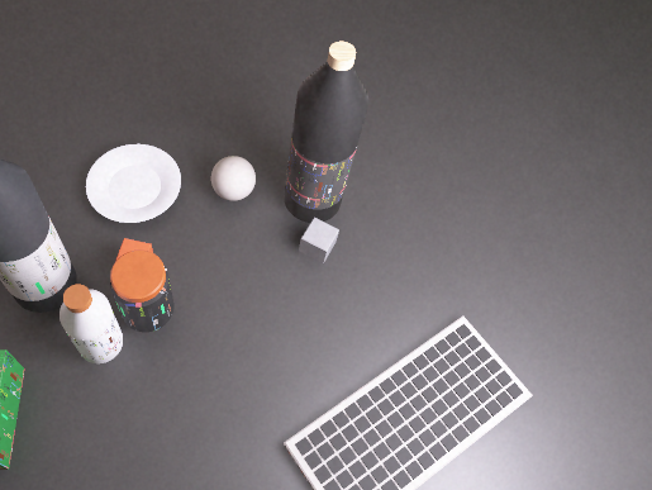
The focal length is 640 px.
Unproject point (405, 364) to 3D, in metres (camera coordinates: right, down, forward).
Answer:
(0.102, 0.154, 0.857)

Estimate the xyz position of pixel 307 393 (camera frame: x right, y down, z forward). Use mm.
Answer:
(-26, 190, 836)

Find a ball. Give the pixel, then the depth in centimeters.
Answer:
[233,177], 90.1 centimeters

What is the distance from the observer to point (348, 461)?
0.788m

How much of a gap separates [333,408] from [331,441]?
4.1 centimetres

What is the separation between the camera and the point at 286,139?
1021 millimetres

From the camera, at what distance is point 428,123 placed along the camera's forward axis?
107.2cm

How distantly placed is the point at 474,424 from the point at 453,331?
122mm

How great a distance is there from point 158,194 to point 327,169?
27.7cm

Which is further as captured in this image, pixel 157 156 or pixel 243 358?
pixel 157 156

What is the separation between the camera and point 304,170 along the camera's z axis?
844 millimetres

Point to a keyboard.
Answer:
(405,426)

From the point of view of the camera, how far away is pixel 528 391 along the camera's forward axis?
0.863 metres

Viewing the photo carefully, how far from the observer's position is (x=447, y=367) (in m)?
0.860

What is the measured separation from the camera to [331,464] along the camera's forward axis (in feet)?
2.570

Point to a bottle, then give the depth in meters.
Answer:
[324,136], 0.768 meters

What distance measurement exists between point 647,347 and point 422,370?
323 millimetres

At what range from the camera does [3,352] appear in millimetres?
727
